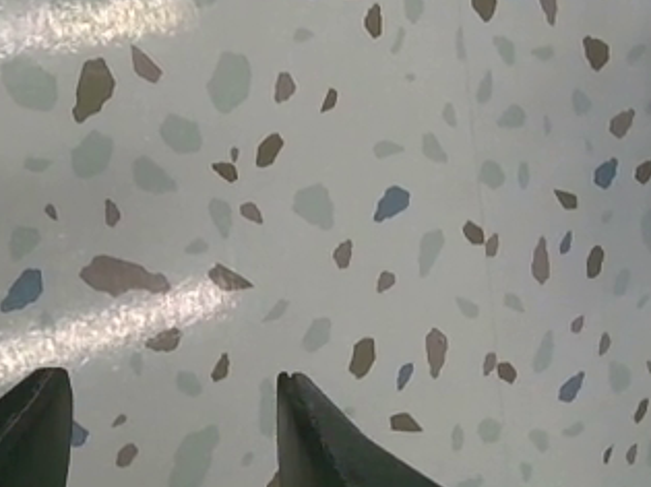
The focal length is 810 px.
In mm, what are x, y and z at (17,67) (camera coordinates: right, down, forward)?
(-90, -52, 227)

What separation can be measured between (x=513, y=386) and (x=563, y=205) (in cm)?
8.6

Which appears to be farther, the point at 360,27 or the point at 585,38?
the point at 585,38

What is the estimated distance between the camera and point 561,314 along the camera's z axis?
0.390 metres

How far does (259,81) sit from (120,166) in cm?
6.0

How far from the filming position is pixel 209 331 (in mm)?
274

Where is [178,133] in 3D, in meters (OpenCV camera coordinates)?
(-0.048, -0.036, 0.261)

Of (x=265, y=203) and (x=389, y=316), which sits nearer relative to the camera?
(x=265, y=203)

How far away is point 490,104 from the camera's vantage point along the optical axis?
0.350 meters

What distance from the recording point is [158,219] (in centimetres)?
25.9

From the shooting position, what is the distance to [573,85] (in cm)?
38.2

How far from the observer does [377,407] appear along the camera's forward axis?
32.4 cm

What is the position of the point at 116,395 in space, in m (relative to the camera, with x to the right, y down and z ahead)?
(-0.068, 0.049, 0.254)

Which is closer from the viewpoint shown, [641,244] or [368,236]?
[368,236]

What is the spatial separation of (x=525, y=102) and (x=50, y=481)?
0.955 feet

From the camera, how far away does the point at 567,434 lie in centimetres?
40.0

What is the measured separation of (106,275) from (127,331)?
20 mm

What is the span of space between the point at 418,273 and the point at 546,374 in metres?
0.097

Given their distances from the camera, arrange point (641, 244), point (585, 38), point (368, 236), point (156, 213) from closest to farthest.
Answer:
point (156, 213) < point (368, 236) < point (585, 38) < point (641, 244)

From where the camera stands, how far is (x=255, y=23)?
27.6 cm

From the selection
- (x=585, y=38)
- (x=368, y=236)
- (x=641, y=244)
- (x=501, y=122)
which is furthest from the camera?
(x=641, y=244)

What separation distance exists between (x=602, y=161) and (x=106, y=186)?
25.1 cm

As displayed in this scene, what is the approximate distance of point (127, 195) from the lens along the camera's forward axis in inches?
9.89
